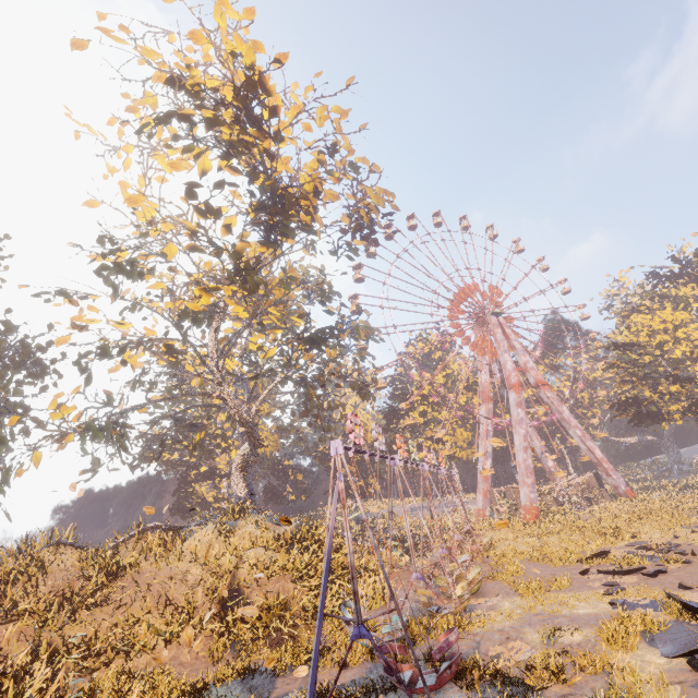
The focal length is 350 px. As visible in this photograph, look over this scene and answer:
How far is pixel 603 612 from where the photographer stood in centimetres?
1176

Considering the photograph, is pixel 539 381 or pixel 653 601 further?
pixel 539 381

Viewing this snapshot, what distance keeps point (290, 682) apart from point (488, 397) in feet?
133

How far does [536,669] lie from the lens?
8.38m

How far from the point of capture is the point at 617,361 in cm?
4059

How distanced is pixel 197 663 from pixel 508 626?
1150cm

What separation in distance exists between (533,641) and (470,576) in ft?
17.4

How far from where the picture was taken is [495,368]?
5269 centimetres

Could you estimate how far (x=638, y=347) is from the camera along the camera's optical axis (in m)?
37.2

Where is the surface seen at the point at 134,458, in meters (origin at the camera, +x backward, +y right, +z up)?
(-52.00, -31.93, -16.33)

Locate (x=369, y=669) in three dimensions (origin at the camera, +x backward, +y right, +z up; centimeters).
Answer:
(-1084, 63, -994)

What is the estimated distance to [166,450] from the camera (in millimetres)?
51906

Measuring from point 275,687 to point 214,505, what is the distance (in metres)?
45.7

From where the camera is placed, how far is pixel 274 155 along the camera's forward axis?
734 inches

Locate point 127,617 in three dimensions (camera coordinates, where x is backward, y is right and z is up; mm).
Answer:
(-14875, -9460, -11458)

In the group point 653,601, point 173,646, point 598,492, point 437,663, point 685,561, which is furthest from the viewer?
point 598,492

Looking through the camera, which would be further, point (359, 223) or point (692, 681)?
point (359, 223)

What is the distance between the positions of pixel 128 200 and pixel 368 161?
469 inches

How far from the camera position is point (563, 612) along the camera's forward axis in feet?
40.4

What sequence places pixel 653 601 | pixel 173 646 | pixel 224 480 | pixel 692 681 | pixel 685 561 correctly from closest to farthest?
pixel 692 681
pixel 653 601
pixel 173 646
pixel 685 561
pixel 224 480

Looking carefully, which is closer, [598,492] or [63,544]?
[63,544]

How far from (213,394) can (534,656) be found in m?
19.7

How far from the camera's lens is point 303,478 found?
203 feet
